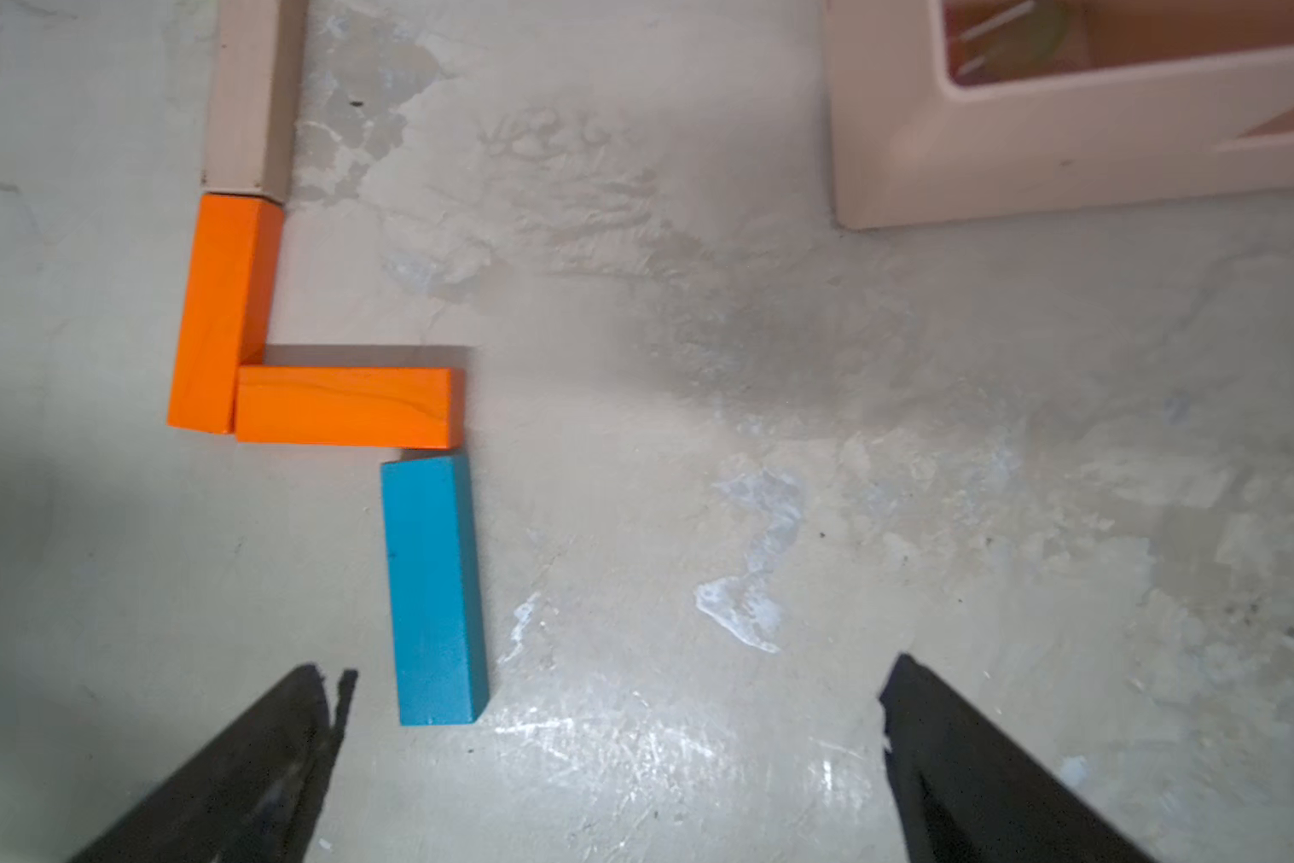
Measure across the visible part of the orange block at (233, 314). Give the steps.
Actual span ≈ 3.2 cm
Endpoints: (184, 307), (267, 320)
Apparent span = √((267 − 184)² + (320 − 307)²) = 84 px
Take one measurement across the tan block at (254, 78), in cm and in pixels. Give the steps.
Actual span ≈ 3.4 cm
Endpoints: (213, 74), (300, 83)
Apparent span = √((300 − 213)² + (83 − 74)²) = 87 px
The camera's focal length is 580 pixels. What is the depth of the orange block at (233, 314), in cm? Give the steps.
Depth = focal length × actual span / apparent span = 580 × 3.2 / 84 = 22.1 cm
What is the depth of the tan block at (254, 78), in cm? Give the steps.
Depth = focal length × actual span / apparent span = 580 × 3.4 / 87 = 22.7 cm
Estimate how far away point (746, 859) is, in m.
0.20
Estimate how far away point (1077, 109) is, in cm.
12.2
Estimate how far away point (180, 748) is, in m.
0.24
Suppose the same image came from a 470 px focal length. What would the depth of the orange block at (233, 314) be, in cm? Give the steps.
Depth = focal length × actual span / apparent span = 470 × 3.2 / 84 = 17.9 cm
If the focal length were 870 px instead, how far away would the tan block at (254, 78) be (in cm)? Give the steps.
Depth = focal length × actual span / apparent span = 870 × 3.4 / 87 = 34.0 cm
